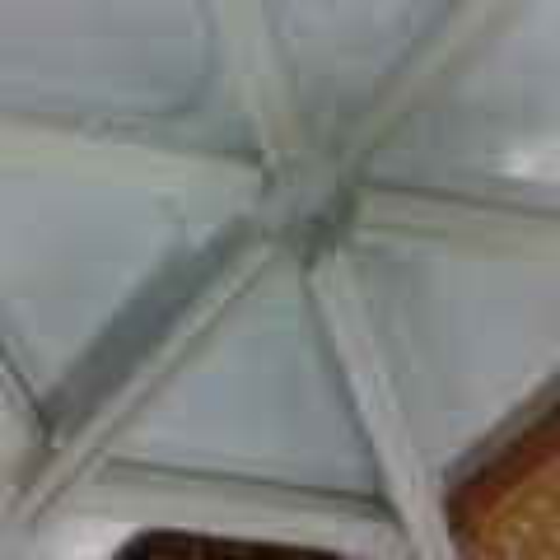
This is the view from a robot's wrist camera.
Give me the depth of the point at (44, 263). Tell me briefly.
Approximately 5.7 in.
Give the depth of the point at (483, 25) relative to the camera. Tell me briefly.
Its depth is about 4.7 in.
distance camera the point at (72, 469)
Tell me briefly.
About 5.7 in from the camera.
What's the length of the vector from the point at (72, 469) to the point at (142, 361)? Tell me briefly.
Somewhere around 1.1 in.
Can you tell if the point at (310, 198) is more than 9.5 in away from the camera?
no
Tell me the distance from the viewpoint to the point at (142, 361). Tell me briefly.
The depth is 5.5 in.
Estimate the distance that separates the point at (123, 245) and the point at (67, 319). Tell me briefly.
That's roughly 0.8 in.
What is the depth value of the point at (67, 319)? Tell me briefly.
About 5.9 in.
